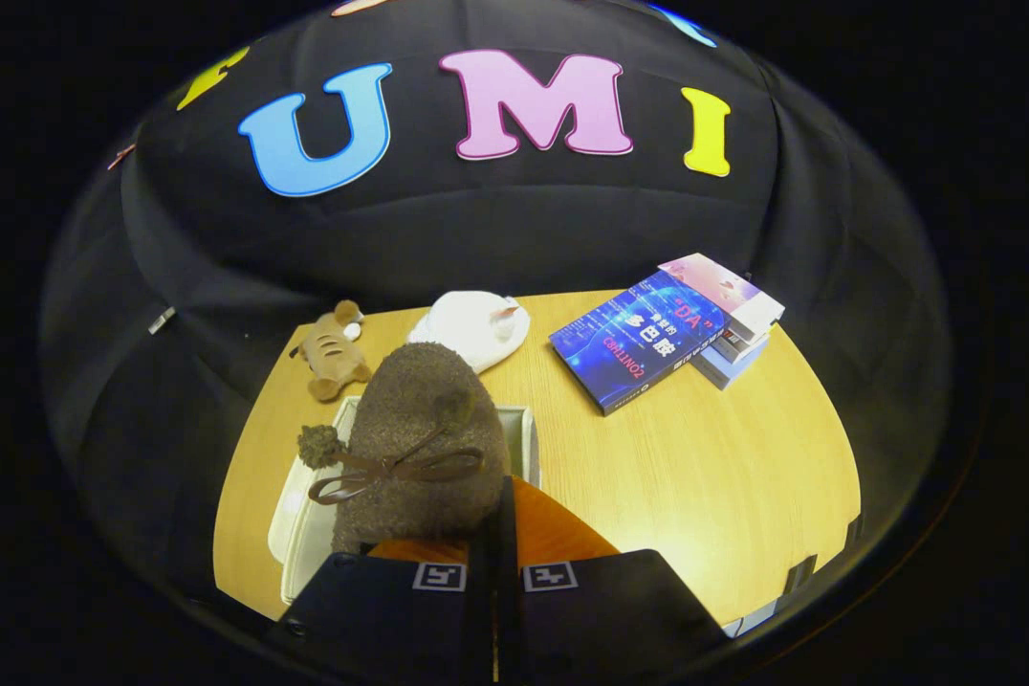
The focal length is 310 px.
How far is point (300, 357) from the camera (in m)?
0.62
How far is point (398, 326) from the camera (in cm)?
63.6
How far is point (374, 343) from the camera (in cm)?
60.9
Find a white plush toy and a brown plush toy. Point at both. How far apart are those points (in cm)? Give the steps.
White plush toy: at (474, 321), depth ≈ 44.6 cm
Brown plush toy: at (334, 357), depth ≈ 51.2 cm
Difference in the image plane ≈ 26.9 cm
Depth difference = 51.2 − 44.6 = 6.6 cm
Distance = √(difference in the image plane² + depth difference²) = √(26.9² + 6.6²) = 27.7 cm
